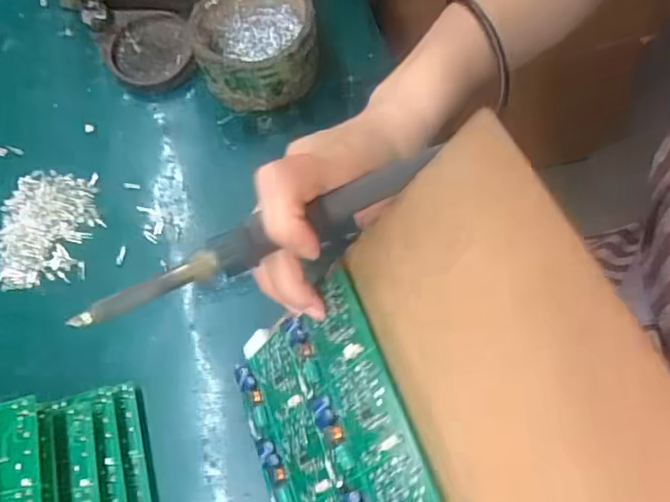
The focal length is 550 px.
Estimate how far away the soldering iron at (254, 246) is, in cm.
24.2
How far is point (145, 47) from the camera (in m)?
0.41
